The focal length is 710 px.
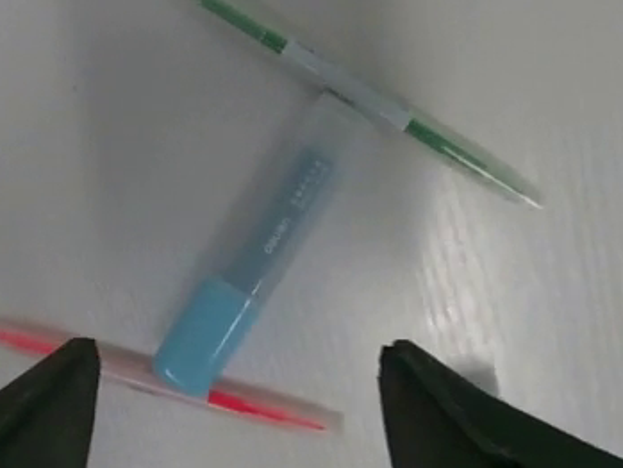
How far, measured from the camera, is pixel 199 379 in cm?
25.3

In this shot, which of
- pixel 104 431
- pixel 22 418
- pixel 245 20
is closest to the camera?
pixel 22 418

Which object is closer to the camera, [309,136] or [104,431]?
[309,136]

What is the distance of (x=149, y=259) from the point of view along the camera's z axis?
10.11 inches

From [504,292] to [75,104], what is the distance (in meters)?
0.166

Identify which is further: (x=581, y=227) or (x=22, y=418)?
(x=581, y=227)

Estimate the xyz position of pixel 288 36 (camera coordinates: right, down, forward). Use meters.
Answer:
(-0.008, -0.066, 0.238)

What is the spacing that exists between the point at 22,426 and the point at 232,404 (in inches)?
6.92

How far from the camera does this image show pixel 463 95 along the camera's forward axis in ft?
0.784

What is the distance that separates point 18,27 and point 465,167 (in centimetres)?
16.3

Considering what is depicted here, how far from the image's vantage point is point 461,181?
0.803 ft

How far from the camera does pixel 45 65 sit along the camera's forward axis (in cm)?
24.4

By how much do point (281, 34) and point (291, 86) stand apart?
0.017 metres

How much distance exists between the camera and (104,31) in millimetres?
241

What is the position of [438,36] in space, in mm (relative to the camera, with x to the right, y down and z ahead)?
(41, -65, 236)

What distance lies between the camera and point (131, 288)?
0.260 meters

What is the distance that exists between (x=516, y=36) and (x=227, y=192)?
0.358 ft

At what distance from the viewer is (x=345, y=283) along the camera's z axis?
255 millimetres

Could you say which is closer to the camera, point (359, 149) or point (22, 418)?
point (22, 418)

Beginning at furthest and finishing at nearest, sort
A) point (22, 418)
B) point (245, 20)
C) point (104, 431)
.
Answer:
point (104, 431), point (245, 20), point (22, 418)

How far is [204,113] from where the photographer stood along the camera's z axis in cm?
24.5

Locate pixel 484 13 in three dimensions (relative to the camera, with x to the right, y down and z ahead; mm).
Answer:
(56, -71, 233)

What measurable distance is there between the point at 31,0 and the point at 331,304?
0.497 ft
